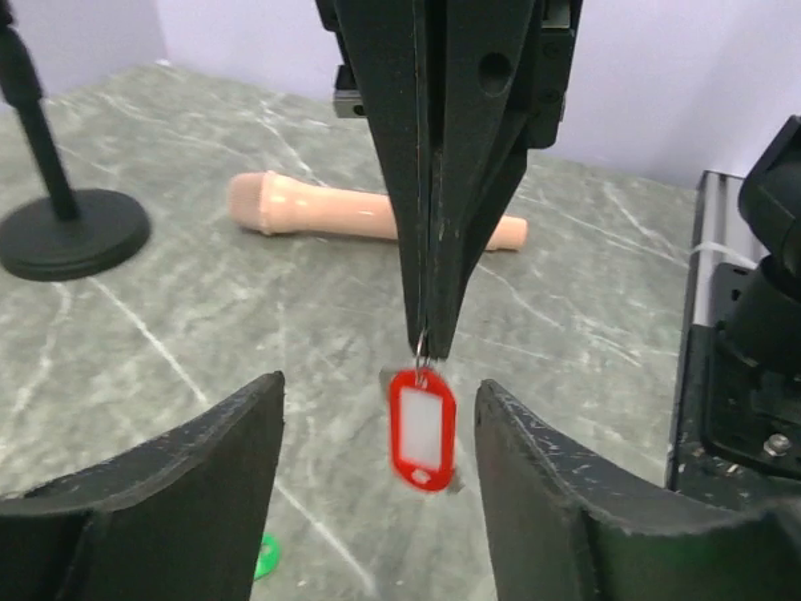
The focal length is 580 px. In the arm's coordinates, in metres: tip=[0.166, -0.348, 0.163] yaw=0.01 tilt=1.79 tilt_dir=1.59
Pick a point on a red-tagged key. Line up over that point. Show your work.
Red-tagged key: at (422, 428)
Going straight down, the gripper lands: below the picture
Error right in the picture ~ 0.014 m
Error up in the picture ~ 0.012 m
Picture right, in the arm's axes = (cos(yaw), sin(yaw)) = (cos(0.01), sin(0.01)) = (1.000, 0.010)
Picture up, in the arm's axes = (-sin(yaw), cos(yaw)) = (-0.010, 1.000)
Move = error right * picture right + error up * picture up = 0.014 * (1.000, 0.010) + 0.012 * (-0.010, 1.000) = (0.014, 0.012) m
New position = tip + move = (0.166, -0.348) + (0.014, 0.012) = (0.180, -0.336) m
Length of the move = sqrt(0.014**2 + 0.012**2) = 0.018 m
Lined up already (within 0.02 m)? 0.018 < 0.02, so yes
